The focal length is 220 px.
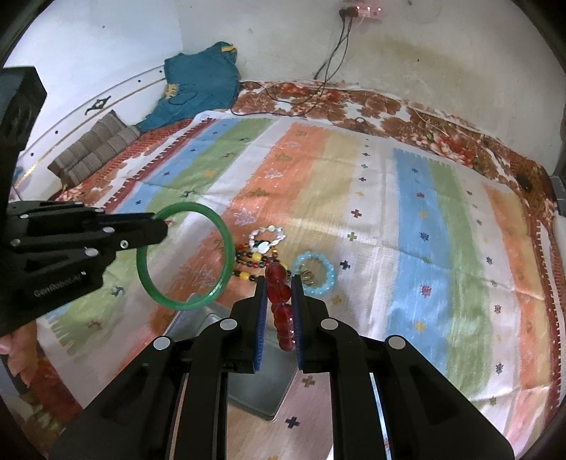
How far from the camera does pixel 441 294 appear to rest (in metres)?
0.271

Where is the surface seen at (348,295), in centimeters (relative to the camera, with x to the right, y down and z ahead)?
(9.3, 8.9, 28.6)

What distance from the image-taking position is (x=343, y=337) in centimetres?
6.9

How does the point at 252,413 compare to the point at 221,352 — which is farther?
the point at 252,413

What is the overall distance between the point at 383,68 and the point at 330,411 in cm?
104.9

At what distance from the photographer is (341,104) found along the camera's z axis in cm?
71.9

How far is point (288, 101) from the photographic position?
2.474 ft

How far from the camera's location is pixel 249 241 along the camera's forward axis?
0.347 metres

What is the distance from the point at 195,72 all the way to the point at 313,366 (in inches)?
46.58

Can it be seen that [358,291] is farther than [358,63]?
No

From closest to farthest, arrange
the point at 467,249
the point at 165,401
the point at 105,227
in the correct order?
the point at 165,401 → the point at 105,227 → the point at 467,249

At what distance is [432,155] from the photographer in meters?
0.546

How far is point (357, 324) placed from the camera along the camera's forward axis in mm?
256

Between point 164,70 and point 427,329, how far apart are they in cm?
144.1

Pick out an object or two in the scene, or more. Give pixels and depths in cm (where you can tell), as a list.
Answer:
- pale blue bead bracelet (314, 272)
- red bead bracelet (279, 300)
- multicolour bead strand (253, 263)
- teal garment (198, 88): 74.3 cm
- white pearly bracelet (267, 235)

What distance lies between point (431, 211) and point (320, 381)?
39.5 cm

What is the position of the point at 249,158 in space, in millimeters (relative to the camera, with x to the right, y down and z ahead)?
(-81, -178, 507)

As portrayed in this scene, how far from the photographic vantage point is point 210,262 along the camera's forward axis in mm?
326
